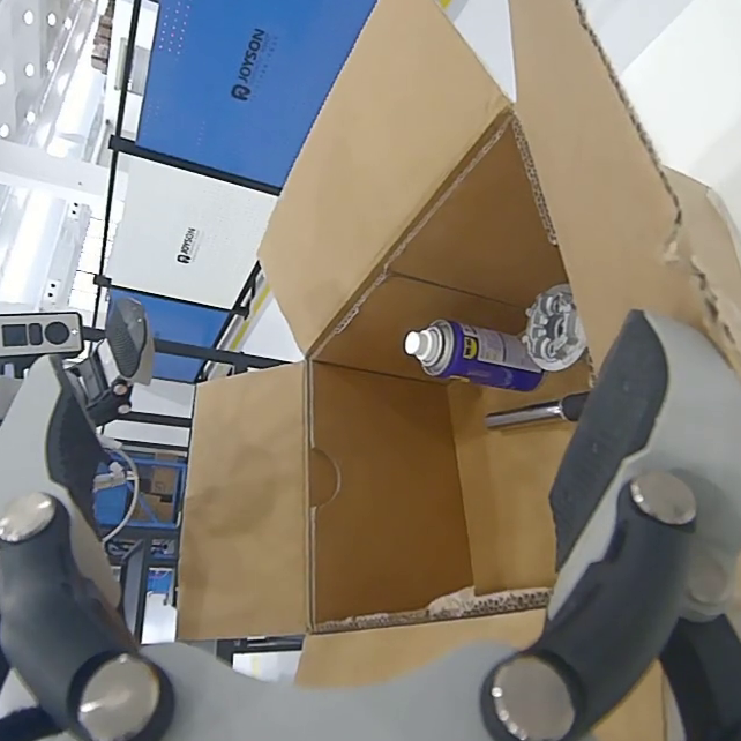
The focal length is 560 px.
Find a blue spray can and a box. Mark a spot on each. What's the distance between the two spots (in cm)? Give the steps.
Blue spray can: at (450, 347), depth: about 40.3 cm
Box: at (353, 492), depth: about 45.7 cm
Difference across the image: about 14.0 cm
Depth difference = 45.7 - 40.3 = 5.4 cm
Total distance = sqrt(difference across the image^2 + depth difference^2) = sqrt(14.0^2 + 5.4^2) = 15.0 cm
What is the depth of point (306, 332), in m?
0.500
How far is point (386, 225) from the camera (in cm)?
38.1
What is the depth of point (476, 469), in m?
0.493
